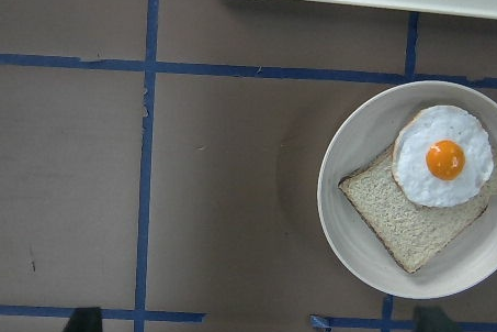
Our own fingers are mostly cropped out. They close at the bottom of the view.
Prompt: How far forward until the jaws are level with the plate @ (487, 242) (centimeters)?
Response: ~31.2 centimeters

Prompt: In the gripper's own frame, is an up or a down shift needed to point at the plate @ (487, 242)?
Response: Down

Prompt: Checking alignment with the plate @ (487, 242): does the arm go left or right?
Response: Right

